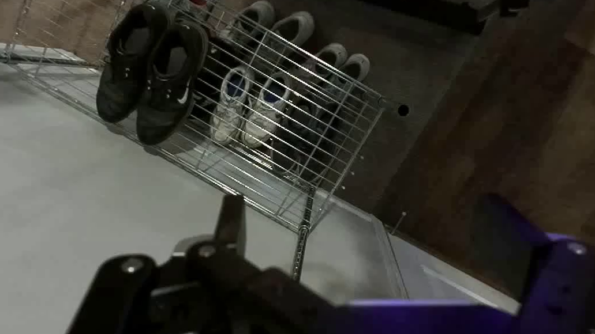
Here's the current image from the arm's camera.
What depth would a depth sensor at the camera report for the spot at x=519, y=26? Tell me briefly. Estimated at 1.58 m.
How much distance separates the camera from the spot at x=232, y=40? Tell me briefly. Depth: 1.41 m.
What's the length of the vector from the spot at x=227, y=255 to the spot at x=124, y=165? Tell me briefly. Around 0.99 m.
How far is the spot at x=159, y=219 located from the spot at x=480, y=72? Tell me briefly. Roughly 1.32 m.
